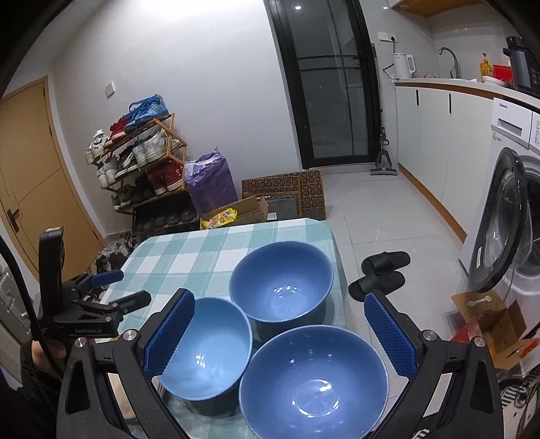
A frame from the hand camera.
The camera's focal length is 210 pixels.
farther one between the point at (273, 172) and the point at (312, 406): the point at (273, 172)
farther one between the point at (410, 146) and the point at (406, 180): the point at (406, 180)
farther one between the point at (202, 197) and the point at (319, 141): the point at (319, 141)
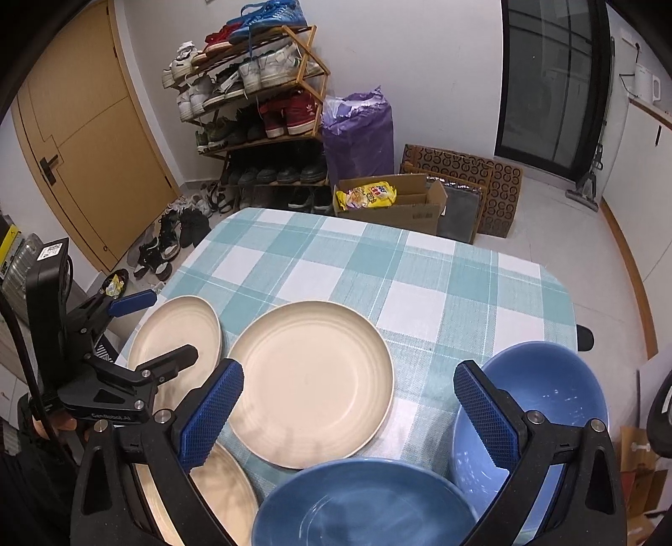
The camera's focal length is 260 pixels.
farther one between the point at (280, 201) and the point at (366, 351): the point at (280, 201)
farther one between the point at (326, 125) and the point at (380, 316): the point at (326, 125)
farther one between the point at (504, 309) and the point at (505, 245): the point at (505, 245)
